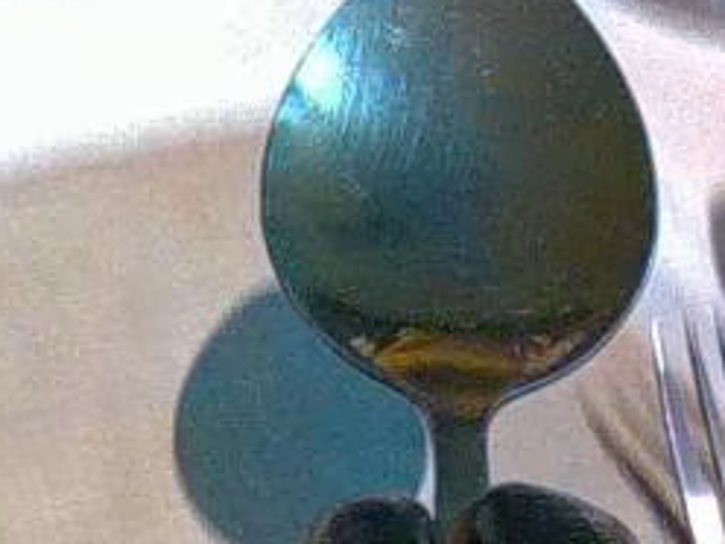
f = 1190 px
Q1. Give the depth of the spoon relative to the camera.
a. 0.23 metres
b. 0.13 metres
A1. b

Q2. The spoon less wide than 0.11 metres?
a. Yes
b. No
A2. a

